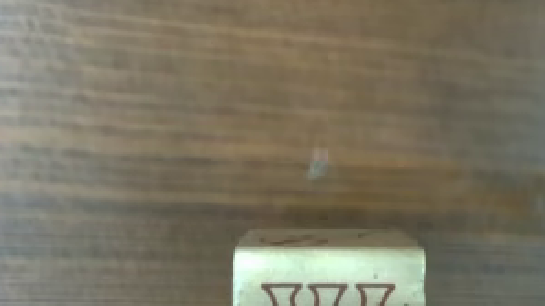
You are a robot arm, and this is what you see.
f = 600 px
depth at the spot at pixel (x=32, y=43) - 0.131 m.
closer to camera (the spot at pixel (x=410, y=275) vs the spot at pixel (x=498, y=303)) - The spot at pixel (x=410, y=275).
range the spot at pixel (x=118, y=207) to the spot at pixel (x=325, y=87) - 0.054 m.
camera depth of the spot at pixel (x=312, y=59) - 0.136 m.
